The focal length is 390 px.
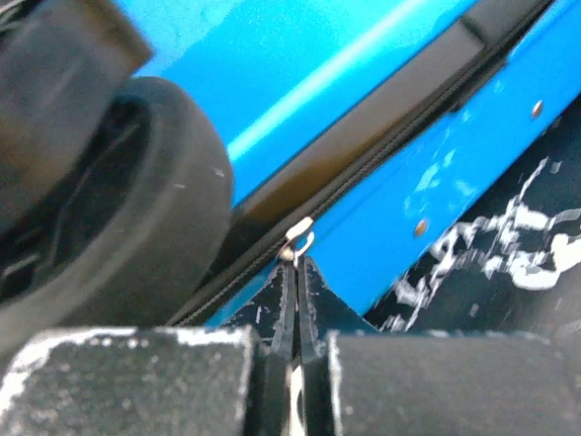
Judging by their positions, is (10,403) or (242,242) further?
(242,242)

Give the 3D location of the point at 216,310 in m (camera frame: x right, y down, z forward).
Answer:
(-0.023, 0.029, 0.124)

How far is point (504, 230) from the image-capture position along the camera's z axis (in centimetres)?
22.1

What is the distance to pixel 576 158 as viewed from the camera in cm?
23.0

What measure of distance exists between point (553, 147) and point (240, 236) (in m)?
0.23

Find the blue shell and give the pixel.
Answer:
(428, 181)

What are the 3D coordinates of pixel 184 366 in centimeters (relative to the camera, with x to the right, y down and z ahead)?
(-0.9, 1.3, 3.5)

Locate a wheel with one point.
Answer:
(102, 201)

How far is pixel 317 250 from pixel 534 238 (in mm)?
143

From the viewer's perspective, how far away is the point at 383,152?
0.440 ft

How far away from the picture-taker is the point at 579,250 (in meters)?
0.20

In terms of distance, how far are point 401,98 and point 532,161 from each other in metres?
0.17

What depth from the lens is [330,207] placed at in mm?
132

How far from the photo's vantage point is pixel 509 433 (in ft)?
0.09

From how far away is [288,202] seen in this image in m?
0.12

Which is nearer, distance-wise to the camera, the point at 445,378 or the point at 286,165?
the point at 445,378

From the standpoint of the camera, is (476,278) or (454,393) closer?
(454,393)

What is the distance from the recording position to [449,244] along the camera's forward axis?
0.23 meters

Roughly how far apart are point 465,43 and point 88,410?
0.15 m
